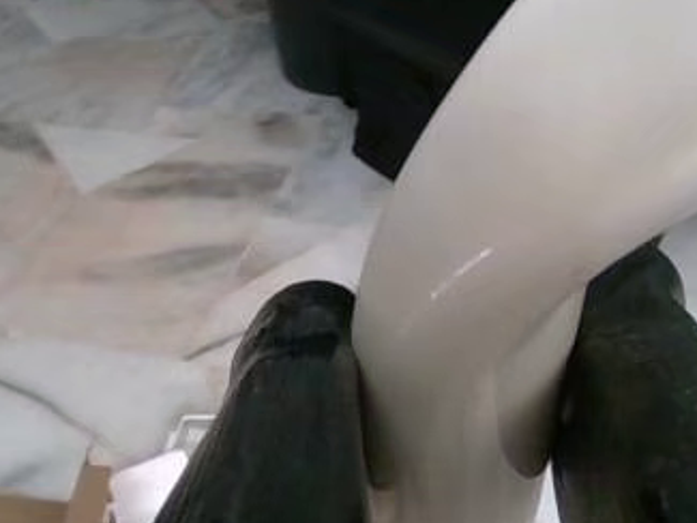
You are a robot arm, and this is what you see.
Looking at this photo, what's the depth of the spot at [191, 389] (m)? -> 1.018
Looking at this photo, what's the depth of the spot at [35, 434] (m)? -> 0.982
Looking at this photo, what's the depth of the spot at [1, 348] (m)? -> 1.092
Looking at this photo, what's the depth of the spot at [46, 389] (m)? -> 1.034
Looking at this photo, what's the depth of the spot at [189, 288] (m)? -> 1.151
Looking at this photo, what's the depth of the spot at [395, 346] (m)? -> 0.073
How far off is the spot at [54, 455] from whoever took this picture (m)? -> 0.957
